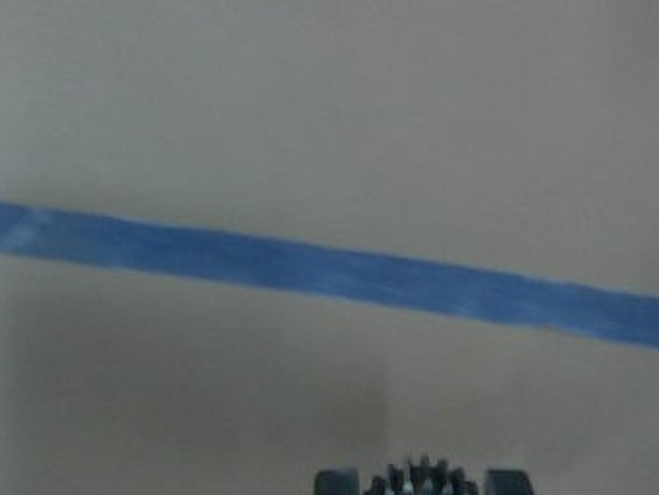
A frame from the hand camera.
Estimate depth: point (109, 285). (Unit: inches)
about 7.1 inches

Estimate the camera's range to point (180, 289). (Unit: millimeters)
about 179 millimeters

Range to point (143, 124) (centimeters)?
about 17.4 centimeters

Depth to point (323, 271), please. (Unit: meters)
about 0.176 meters

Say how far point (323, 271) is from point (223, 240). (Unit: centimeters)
about 2.1 centimeters

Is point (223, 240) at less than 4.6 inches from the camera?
no

